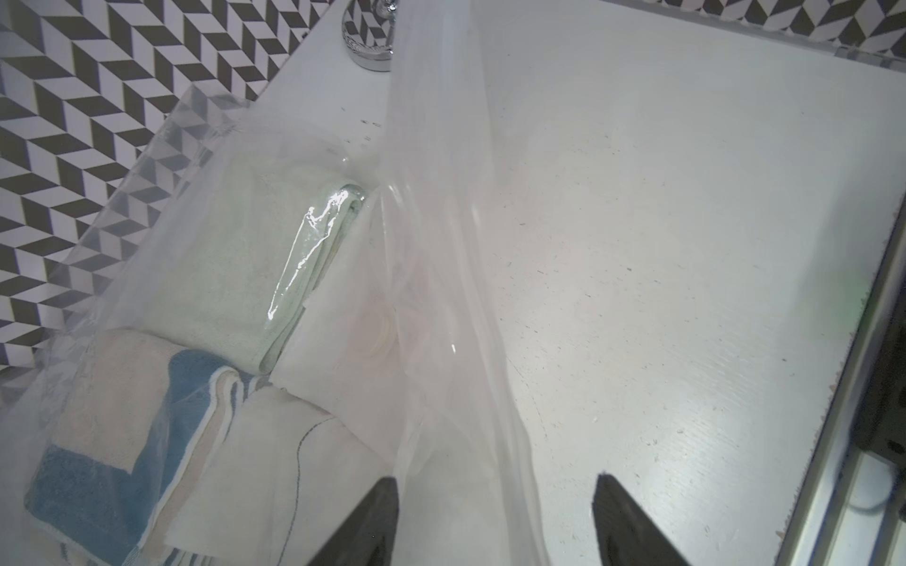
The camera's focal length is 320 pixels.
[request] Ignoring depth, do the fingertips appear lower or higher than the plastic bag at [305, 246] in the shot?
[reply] lower
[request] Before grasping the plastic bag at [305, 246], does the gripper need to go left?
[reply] yes
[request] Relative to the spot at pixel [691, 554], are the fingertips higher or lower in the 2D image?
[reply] higher
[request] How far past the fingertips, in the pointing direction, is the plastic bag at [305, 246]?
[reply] 259 mm
